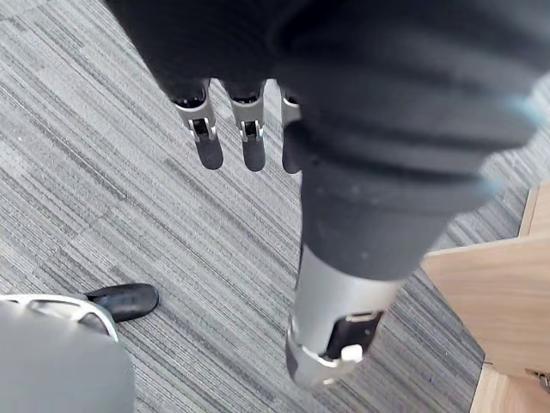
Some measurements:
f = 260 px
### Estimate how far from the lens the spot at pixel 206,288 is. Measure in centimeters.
Roughly 57.5 cm.

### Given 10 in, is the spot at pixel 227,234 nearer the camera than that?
No.

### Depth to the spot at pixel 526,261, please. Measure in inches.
Roughly 21.1 in.

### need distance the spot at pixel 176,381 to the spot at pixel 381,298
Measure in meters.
Roughly 0.592 m.

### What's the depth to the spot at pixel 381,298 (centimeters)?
Roughly 6.0 cm.

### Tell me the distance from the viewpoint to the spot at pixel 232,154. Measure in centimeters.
Roughly 68.0 cm.

